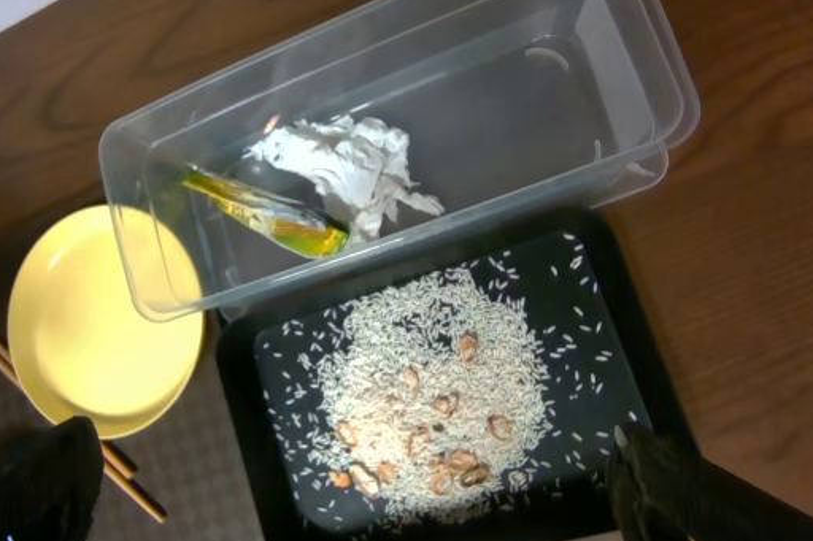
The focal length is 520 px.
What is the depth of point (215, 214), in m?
0.403
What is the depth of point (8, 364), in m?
0.451
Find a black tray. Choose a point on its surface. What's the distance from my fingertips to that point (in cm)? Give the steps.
Where the fingertips would meet: pixel (346, 466), depth: about 9.5 cm
Black tray: pixel (624, 359), depth: about 32.8 cm
Forward = object depth - fingertip depth = 32.8 - 9.5 = 23.3 cm
Right of the fingertips: about 17.7 cm
Down from the fingertips: about 1.8 cm
Total distance = sqrt(forward^2 + right^2 + down^2) = sqrt(23.3^2 + 17.7^2 + 1.8^2) = 29.3 cm
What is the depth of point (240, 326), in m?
0.392
